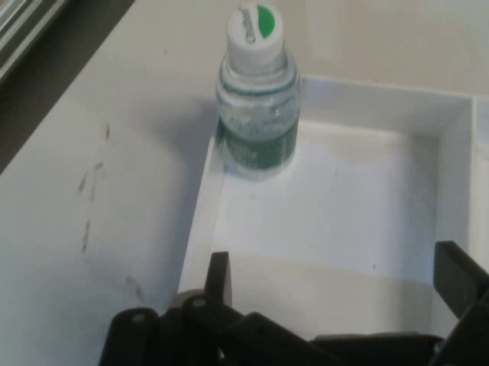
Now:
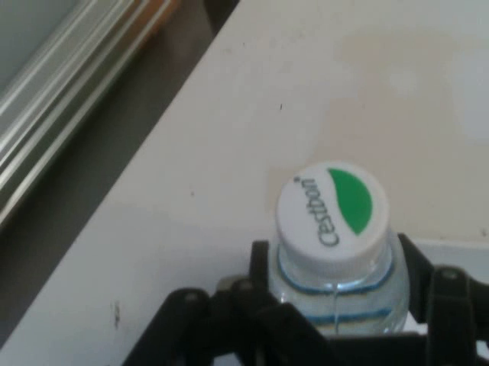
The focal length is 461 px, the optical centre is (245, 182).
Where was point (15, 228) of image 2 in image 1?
[12, 81]
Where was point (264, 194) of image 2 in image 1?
[215, 59]
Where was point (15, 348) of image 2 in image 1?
[27, 153]
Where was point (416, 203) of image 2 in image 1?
[321, 72]
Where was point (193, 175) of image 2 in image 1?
[162, 41]
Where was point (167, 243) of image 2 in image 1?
[141, 89]
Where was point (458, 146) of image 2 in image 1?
[358, 34]
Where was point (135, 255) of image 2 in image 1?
[117, 95]
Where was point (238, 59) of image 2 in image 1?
out of view
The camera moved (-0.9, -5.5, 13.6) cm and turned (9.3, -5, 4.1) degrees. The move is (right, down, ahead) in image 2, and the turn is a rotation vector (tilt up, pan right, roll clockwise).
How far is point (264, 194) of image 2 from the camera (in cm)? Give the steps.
In image 1: (215, 59)
Lens distortion: small
Without the rotation = (215, 59) rotated by (-9.3, 5, -4.1) degrees = (250, 138)
Parallax in y = 138 - 194 = -56 px
Pixels from centre = 138 - 182 = -44 px
Depth = (focal length * move down - pixels from centre * move ahead) / parallax = (461 * (-5.5) - (-44) * 13.6) / (-56) = (-2535.5 - (-598.4)) / (-56) = -1937.1 / (-56) = 34.6 cm
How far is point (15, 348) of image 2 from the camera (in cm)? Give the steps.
In image 1: (27, 153)
Lens distortion: small
Without the rotation = (27, 153) rotated by (-9.3, 5, -4.1) degrees = (75, 242)
Parallax in y = 242 - 348 = -106 px
Pixels from centre = 242 - 182 = 60 px
Depth = (focal length * move down - pixels from centre * move ahead) / parallax = (461 * (-5.5) - 60 * 13.6) / (-106) = (-2535.5 - 816) / (-106) = -3351.5 / (-106) = 31.6 cm
